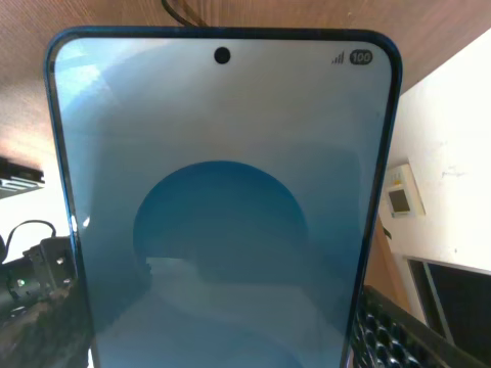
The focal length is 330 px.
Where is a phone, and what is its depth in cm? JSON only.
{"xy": [223, 123], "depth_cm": 7.5}
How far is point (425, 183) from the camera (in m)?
0.712
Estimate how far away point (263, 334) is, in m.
0.094
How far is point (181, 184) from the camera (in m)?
0.080
